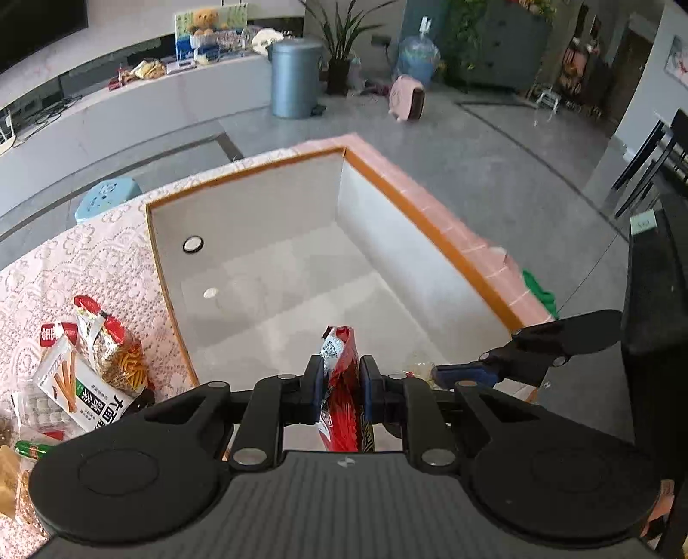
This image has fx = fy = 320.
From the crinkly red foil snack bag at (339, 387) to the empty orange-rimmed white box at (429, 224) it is 18 cm.
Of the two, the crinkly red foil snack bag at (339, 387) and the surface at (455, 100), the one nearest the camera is the crinkly red foil snack bag at (339, 387).
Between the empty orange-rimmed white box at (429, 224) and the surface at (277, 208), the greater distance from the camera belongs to the surface at (277, 208).
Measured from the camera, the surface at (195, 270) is 32 cm away.
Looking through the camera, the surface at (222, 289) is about 32 cm away.
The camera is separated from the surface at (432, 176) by 124 cm.
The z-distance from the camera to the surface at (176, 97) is 114 cm.
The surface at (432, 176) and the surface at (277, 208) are 107 cm apart.
